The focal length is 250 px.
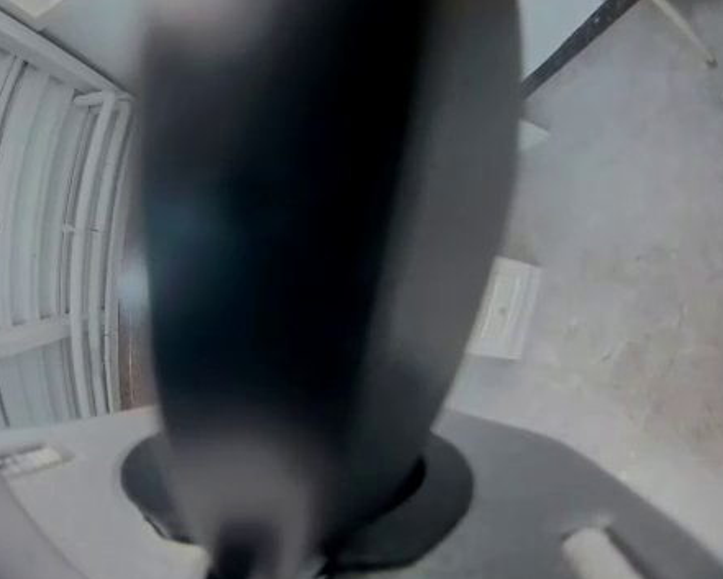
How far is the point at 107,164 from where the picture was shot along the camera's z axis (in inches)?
39.63

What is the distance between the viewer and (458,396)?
4.759 feet

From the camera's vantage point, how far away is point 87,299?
44.69 inches

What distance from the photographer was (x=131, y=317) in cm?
146.3

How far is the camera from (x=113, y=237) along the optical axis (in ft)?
4.065

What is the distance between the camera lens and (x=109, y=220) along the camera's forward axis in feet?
3.798

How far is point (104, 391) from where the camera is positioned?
1.309 m

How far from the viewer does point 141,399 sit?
5.156 feet

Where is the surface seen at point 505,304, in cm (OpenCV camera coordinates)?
(58.2, 6.7, 98.2)

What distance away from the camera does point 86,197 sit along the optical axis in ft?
2.941
